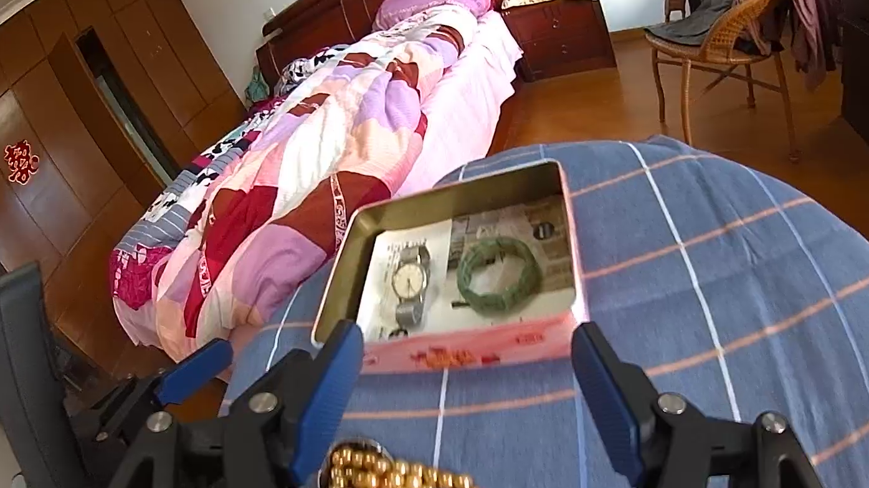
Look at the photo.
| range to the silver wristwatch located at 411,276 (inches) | 12 |
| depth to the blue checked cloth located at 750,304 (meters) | 0.19 |
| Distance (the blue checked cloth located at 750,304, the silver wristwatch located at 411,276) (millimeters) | 255 |
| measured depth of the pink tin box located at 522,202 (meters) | 0.34 |
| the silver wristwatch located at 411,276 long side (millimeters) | 70 |
